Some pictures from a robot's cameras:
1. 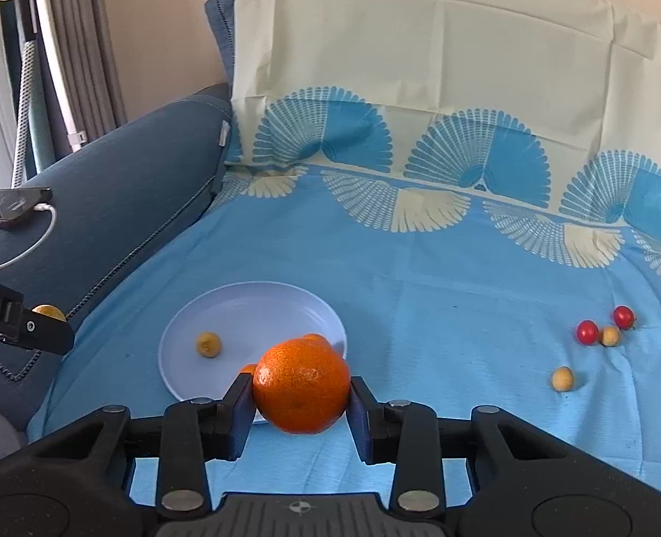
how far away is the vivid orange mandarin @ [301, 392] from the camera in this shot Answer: 11.5 centimetres
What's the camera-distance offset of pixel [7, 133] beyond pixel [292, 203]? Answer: 16.3 centimetres
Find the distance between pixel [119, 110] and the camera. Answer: 97.3 centimetres
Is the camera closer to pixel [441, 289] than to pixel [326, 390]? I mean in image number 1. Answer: No
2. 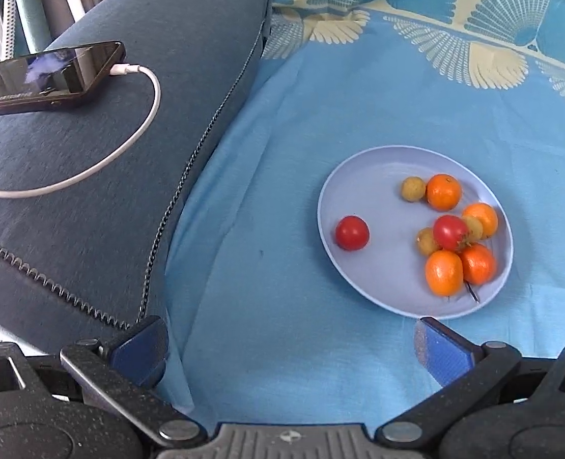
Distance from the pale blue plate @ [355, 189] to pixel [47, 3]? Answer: 72.2 centimetres
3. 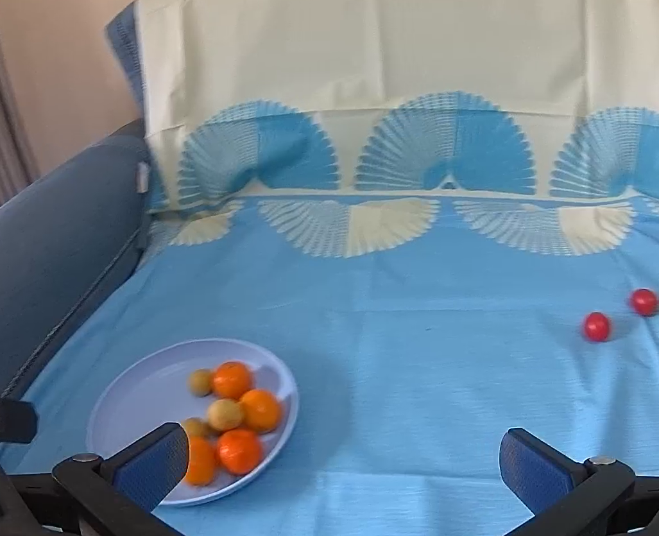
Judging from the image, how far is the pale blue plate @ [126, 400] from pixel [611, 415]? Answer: 43.9 centimetres
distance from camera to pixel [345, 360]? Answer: 45.3 centimetres
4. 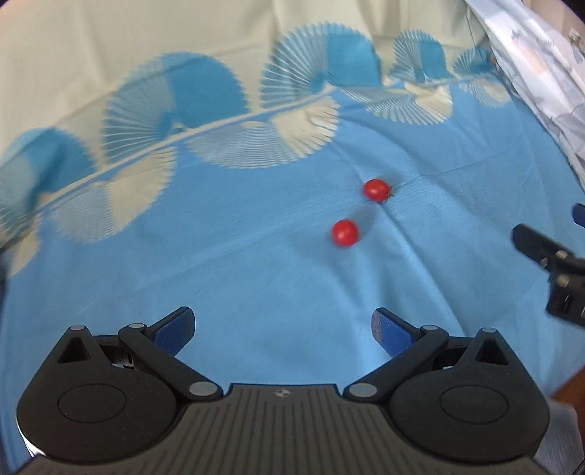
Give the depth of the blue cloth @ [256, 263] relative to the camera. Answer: 29.3 centimetres
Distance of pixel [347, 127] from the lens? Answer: 39.7 centimetres
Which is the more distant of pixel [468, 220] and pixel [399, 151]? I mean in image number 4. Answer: Pixel [399, 151]
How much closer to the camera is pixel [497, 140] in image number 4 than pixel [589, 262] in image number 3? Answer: 14.9 centimetres
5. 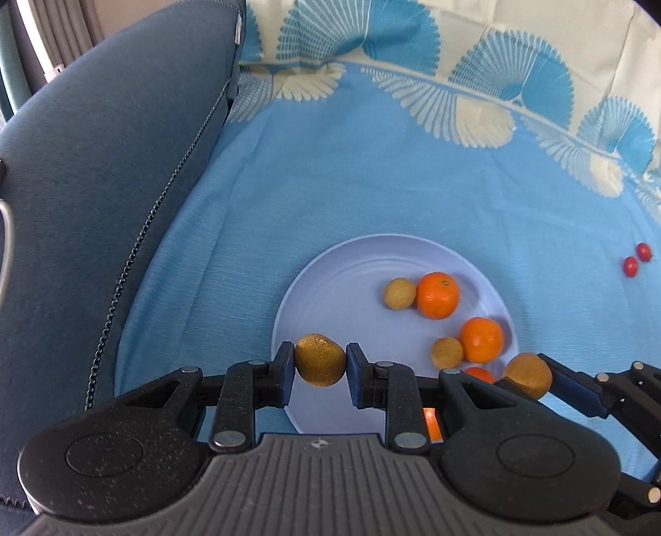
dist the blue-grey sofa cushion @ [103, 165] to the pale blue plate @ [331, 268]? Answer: 19.3 centimetres
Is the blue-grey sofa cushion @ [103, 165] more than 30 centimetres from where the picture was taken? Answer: No
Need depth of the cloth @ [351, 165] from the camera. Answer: 31.5 centimetres
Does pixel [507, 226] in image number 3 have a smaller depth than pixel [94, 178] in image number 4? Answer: No
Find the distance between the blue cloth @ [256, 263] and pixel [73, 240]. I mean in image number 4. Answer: 29.9 centimetres
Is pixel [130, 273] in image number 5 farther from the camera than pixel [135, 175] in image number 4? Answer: No
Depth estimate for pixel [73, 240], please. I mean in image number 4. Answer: 32.6 centimetres
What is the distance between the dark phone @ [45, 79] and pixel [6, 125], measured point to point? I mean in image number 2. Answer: 4.8 centimetres
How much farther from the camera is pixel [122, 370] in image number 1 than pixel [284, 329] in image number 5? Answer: 17.2 centimetres
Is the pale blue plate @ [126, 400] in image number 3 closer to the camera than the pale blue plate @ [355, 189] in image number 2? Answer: No
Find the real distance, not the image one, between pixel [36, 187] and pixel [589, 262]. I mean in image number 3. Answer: 75.8 centimetres
